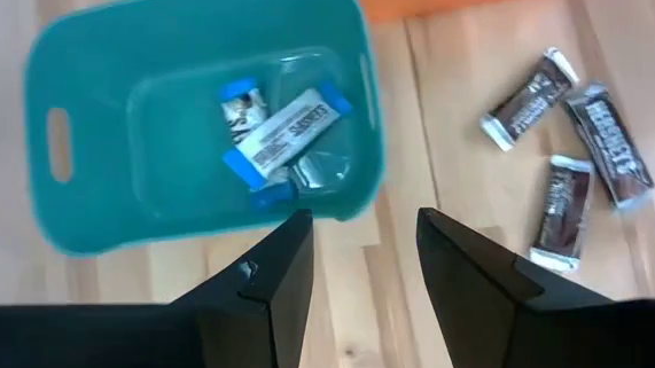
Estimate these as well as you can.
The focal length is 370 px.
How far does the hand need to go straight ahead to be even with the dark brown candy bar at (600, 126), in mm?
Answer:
Close to 146 millimeters.
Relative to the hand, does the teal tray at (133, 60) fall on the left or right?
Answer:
Easy: left.
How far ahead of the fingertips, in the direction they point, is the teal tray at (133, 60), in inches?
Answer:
7.0 inches.
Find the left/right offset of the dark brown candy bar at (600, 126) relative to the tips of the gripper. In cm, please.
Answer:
That's 16.4 centimeters right.
